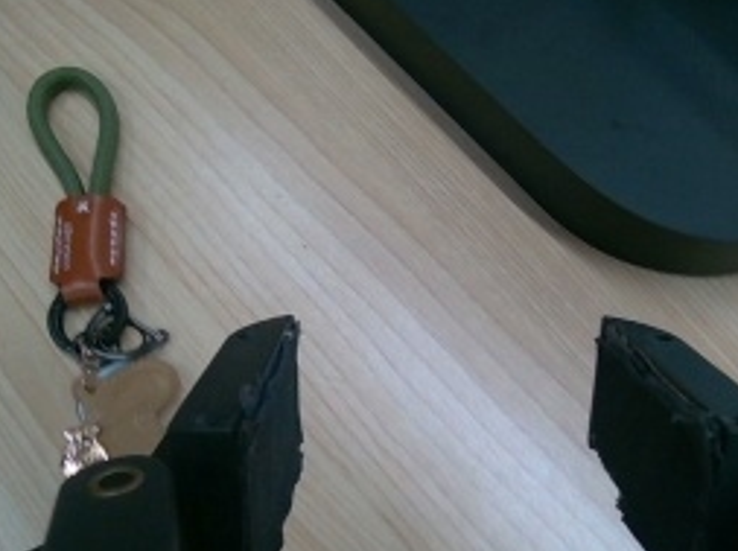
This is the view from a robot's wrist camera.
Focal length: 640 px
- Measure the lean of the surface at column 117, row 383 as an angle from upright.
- 85 deg
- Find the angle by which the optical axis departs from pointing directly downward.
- 24 deg
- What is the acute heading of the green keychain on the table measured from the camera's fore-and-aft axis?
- 14 deg
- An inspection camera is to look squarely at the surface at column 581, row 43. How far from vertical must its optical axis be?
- 1 deg
